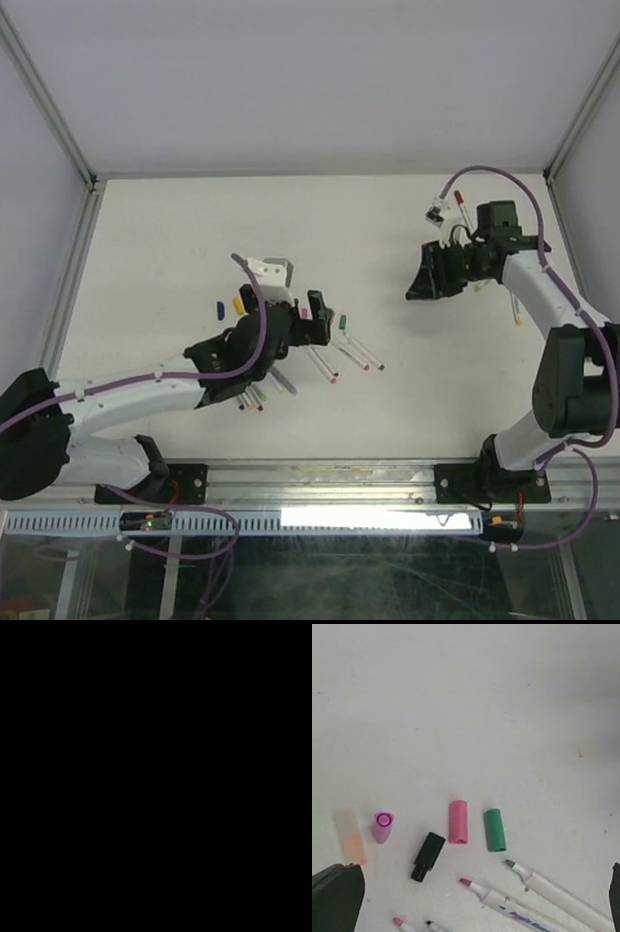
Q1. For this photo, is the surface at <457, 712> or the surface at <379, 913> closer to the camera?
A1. The surface at <379, 913>.

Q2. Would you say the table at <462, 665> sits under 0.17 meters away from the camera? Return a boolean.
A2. False

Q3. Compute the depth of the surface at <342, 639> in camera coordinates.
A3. ~0.353 meters.

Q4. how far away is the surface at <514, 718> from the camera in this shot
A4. ~0.365 meters.

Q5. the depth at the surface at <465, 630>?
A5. ~0.390 meters.

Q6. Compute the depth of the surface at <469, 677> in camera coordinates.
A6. ~0.370 meters.

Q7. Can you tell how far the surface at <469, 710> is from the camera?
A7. ~0.356 meters.

